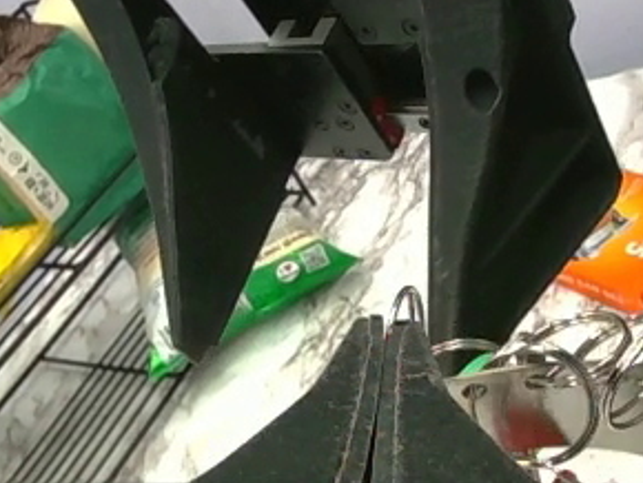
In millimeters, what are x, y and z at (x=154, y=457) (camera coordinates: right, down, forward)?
(-122, 160, 663)

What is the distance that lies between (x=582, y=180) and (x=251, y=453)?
0.498ft

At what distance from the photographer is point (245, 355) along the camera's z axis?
702mm

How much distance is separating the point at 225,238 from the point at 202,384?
0.450 metres

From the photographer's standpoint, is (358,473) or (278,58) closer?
(358,473)

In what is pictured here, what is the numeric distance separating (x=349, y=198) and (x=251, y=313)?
0.167m

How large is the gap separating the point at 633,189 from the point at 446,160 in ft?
1.482

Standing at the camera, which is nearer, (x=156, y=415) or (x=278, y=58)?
(x=278, y=58)

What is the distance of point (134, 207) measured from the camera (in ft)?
2.285

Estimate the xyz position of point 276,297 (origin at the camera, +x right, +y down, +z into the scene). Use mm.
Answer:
(-34, 44, 690)

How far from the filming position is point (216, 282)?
0.873 feet

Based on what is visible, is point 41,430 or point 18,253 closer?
point 18,253

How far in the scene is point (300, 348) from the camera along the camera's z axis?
676 mm

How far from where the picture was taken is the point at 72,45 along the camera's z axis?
25.53 inches

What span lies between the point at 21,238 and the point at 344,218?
27.7cm

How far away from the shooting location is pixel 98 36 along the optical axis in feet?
0.799

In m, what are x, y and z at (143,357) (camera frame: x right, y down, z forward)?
(-0.147, 0.097, 0.750)

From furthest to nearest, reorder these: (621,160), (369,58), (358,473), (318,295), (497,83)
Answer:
(318,295), (621,160), (369,58), (497,83), (358,473)

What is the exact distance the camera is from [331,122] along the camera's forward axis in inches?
10.48

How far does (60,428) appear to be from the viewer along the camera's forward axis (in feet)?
2.408

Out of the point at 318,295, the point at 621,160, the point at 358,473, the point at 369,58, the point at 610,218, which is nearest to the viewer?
the point at 358,473

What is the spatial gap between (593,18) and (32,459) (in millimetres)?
613

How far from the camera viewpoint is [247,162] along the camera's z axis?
10.73 inches
